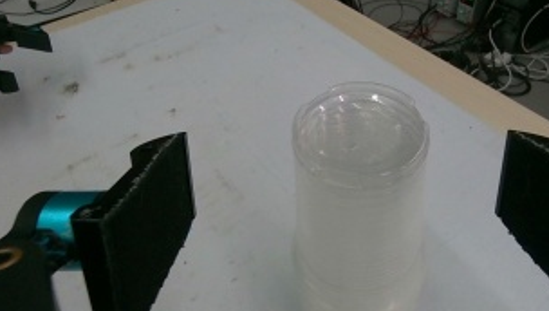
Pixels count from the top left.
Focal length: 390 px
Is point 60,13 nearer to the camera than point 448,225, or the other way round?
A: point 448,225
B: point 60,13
A
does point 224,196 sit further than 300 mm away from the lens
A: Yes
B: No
A
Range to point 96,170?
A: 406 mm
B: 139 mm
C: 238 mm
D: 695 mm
A
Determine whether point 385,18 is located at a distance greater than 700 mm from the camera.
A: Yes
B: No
A
